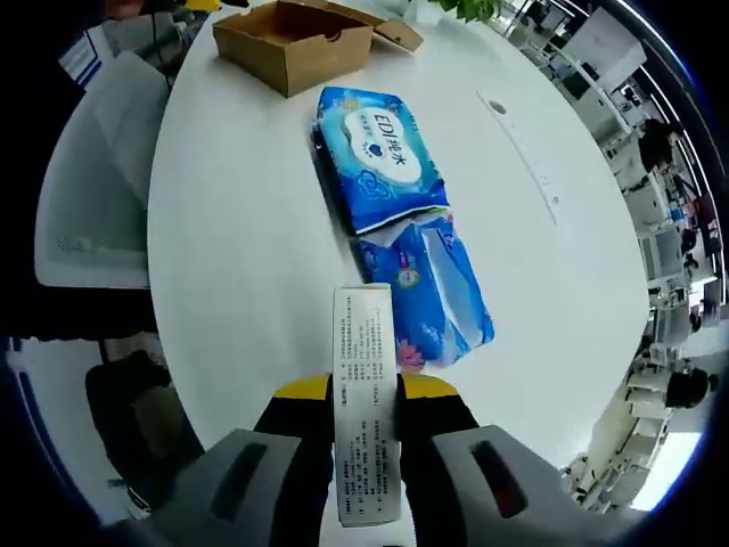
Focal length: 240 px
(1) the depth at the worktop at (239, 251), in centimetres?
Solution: ~21.8 cm.
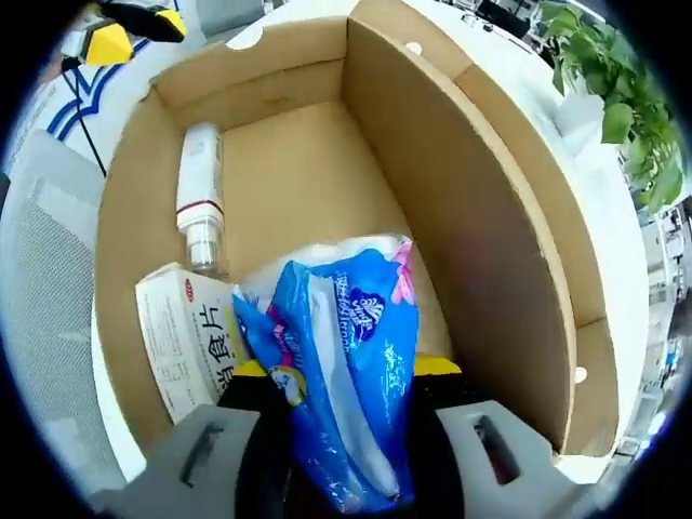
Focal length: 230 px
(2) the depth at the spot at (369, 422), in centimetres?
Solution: ~6.3 cm.
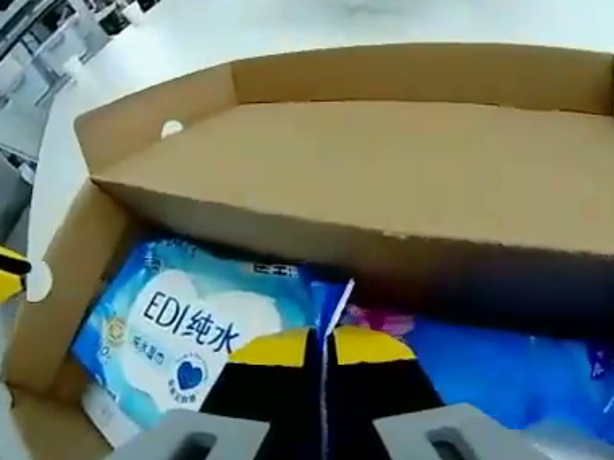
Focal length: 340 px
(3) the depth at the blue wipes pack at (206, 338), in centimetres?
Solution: ~14.7 cm.
